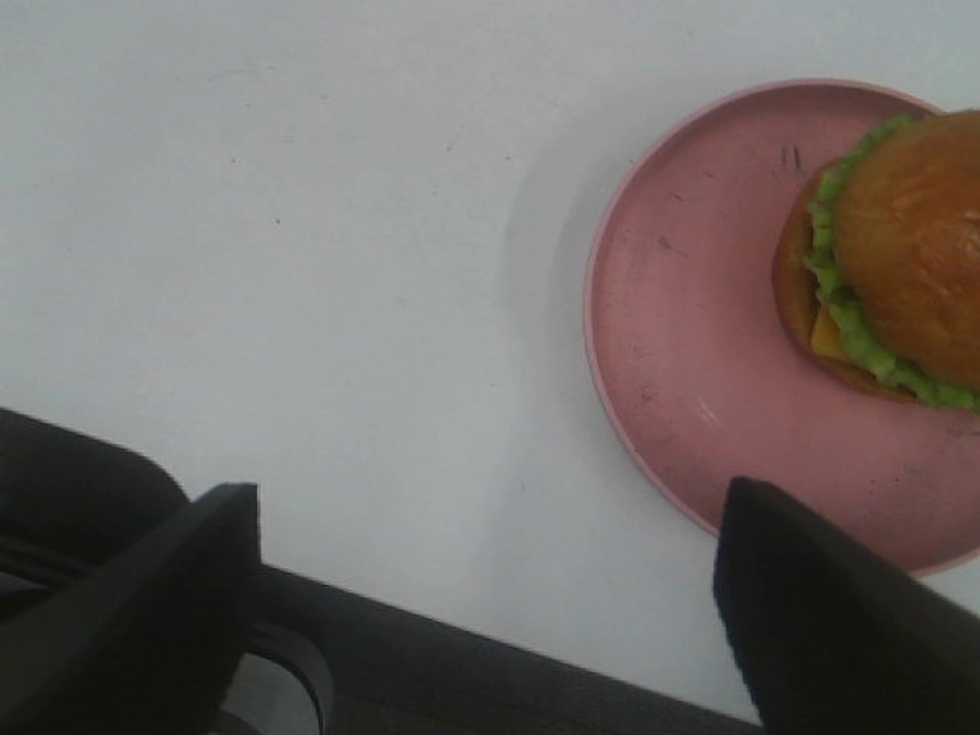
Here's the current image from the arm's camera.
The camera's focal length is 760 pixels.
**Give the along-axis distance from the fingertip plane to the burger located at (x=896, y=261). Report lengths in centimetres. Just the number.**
14.0

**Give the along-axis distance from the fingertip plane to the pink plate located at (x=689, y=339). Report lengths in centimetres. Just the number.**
20.0

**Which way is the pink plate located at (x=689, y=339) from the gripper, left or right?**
right

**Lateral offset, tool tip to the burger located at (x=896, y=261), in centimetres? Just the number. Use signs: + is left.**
-13.6

